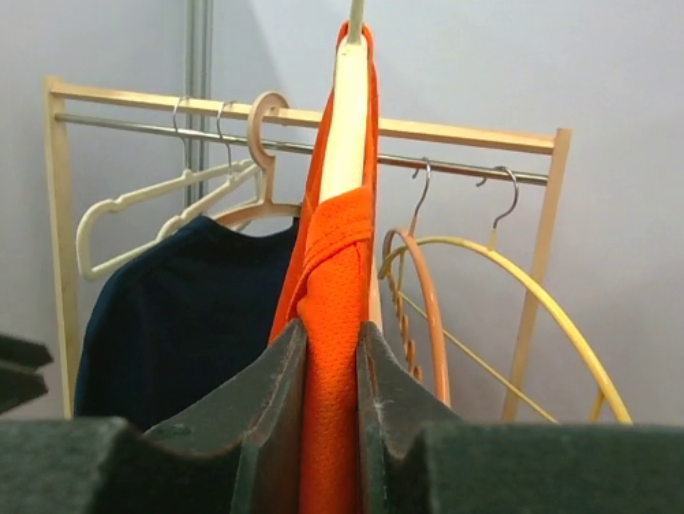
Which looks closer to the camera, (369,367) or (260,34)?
(369,367)

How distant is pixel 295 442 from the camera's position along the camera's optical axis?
102mm

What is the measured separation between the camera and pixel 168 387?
1.466ft

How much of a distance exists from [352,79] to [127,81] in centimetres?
77.2

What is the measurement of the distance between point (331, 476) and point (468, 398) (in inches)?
27.38

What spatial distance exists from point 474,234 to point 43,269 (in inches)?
25.14

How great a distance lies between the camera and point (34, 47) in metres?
0.729

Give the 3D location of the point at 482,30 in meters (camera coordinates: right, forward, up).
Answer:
(0.177, 0.662, 0.283)

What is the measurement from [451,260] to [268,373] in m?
0.660

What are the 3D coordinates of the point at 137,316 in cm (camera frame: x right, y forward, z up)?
(-15.9, 41.7, -4.6)

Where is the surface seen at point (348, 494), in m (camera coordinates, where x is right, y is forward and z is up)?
(0.001, 0.107, -0.048)

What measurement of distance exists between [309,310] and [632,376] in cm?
62.2

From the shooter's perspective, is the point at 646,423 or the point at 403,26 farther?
the point at 403,26

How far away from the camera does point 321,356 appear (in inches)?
4.78

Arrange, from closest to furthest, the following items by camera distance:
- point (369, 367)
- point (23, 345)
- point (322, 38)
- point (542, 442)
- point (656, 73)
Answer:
point (542, 442) < point (369, 367) < point (23, 345) < point (656, 73) < point (322, 38)

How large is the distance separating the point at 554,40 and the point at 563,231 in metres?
0.226

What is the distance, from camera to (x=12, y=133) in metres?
0.731

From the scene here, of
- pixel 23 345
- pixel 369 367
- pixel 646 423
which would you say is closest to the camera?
pixel 369 367

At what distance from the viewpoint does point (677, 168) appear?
565mm

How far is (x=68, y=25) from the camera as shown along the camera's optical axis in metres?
0.759

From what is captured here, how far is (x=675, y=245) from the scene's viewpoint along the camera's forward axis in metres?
0.578

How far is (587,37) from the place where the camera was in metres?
0.596

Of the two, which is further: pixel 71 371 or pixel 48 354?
pixel 71 371
